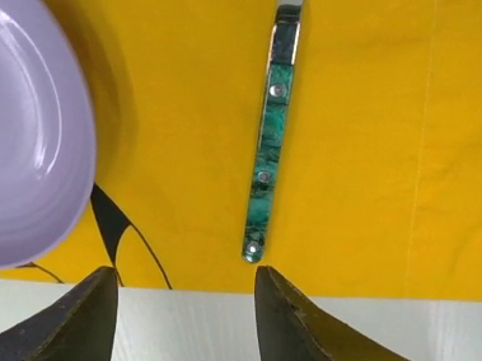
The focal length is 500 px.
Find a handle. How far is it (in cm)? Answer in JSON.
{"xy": [286, 28], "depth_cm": 22.0}
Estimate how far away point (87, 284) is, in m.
0.12
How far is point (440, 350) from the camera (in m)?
0.30
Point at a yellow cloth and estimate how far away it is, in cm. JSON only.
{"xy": [424, 17], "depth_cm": 21.1}
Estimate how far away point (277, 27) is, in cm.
22.1
